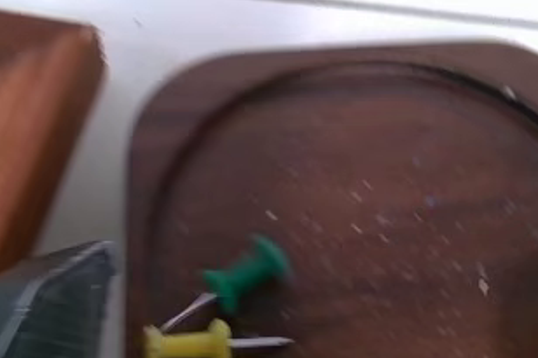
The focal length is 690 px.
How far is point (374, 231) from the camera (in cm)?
12.7
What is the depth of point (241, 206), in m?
0.128
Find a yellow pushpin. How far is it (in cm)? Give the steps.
Location: (215, 343)
Endpoints: (146, 348), (293, 341)
Size in pixels = √((293 − 146)² + (348 − 341)²) = 147 px
Real size ≈ 2.5 cm
Distance = focal length × real size ÷ size in pixels = 690 × 2.5 ÷ 147 = 11.7 cm
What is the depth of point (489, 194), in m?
0.132
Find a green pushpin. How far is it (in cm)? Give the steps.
Location: (266, 264)
Endpoints: (165, 331), (280, 249)
Size in pixels = √((280 − 165)² + (331 − 249)²) = 141 px
Real size ≈ 2.5 cm
Distance = focal length × real size ÷ size in pixels = 690 × 2.5 ÷ 141 = 12.2 cm
